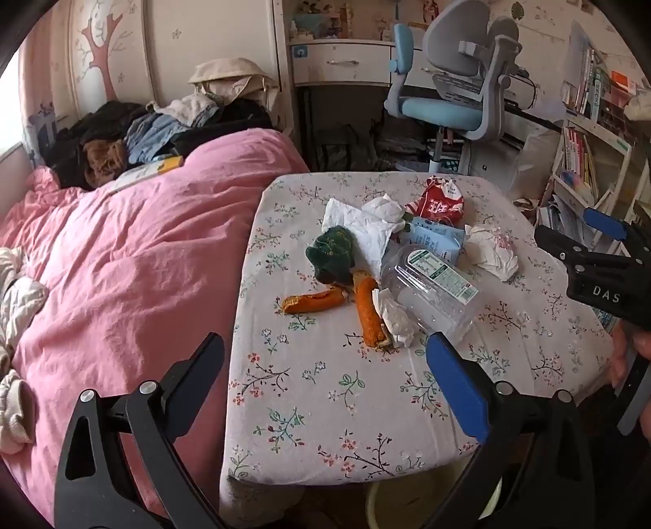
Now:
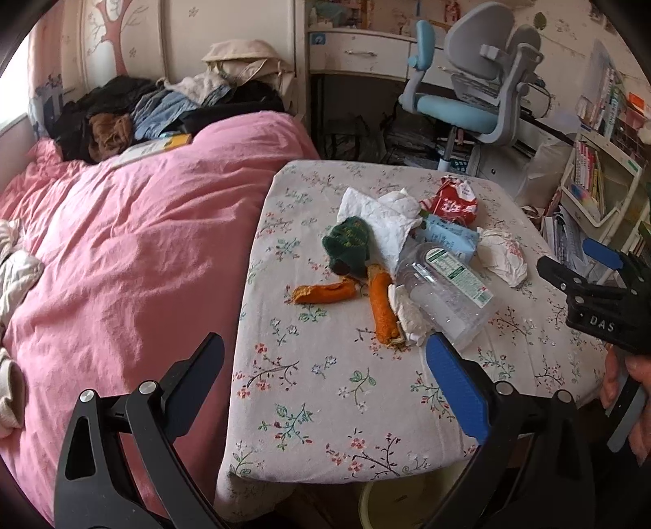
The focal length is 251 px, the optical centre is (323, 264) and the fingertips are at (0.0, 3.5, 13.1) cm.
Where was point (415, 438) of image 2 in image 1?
[407, 437]
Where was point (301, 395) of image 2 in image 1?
[293, 400]
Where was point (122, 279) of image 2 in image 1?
[122, 299]
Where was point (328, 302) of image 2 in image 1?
[317, 310]
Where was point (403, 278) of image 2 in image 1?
[387, 282]
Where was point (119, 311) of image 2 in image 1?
[120, 329]
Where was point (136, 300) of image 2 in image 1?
[137, 319]
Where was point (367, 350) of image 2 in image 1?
[355, 354]
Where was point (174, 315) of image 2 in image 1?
[172, 331]
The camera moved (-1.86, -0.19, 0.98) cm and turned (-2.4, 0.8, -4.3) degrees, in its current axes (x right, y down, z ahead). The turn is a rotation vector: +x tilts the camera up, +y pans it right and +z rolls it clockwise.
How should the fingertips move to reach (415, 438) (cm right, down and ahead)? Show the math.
In image 1: (407, 437)
Lens distortion: too large to triangulate
Estimated depth ≈ 15.3 cm
Right of the camera ≈ 7.3 cm
Down from the camera ≈ 13.6 cm
Offset = (right, down, depth) − fingertips = (7.3, 13.6, 15.3) − (0.0, 3.5, 13.1) = (7.3, 10.1, 2.2) cm
Between the fingers? no
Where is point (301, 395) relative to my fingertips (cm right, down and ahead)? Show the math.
In image 1: (293, 400)
Lens distortion: too large to triangulate
Estimated depth ≈ 18.1 cm
Right of the camera ≈ -1.8 cm
Down from the camera ≈ 10.5 cm
Offset = (right, down, depth) − fingertips = (-1.8, 10.5, 18.1) − (0.0, 3.5, 13.1) = (-1.8, 7.0, 5.0) cm
Between the fingers? no
